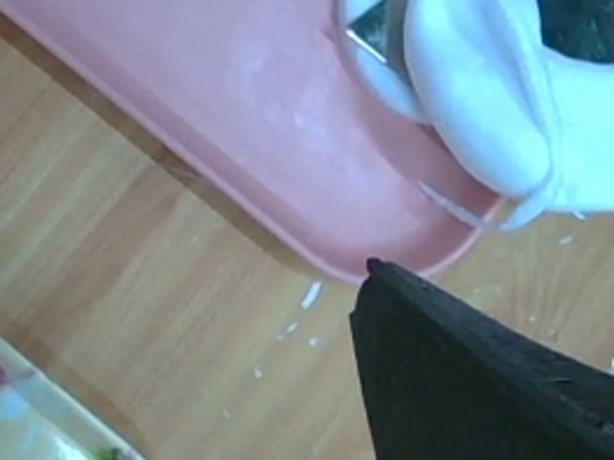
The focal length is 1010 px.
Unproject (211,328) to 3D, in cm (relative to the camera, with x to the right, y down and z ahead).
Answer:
(-2.7, 2.7, 28.5)

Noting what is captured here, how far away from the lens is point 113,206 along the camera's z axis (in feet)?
0.89

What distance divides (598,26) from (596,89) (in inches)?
0.98

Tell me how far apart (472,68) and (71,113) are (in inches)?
4.06

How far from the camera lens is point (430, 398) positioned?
0.13 meters

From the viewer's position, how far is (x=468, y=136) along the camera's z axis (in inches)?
10.58

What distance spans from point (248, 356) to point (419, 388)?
0.16m

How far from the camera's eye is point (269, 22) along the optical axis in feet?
0.91

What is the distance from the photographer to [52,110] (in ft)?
0.86

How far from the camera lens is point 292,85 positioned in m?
0.28

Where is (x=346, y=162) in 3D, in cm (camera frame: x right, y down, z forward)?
(1.0, -1.9, 29.1)

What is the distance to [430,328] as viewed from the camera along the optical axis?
0.414 feet

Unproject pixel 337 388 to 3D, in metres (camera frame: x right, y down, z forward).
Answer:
(0.007, 0.045, 0.301)

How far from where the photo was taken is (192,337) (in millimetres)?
283

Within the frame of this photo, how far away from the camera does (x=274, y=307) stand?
11.45 inches

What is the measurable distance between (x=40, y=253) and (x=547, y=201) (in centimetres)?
13.2
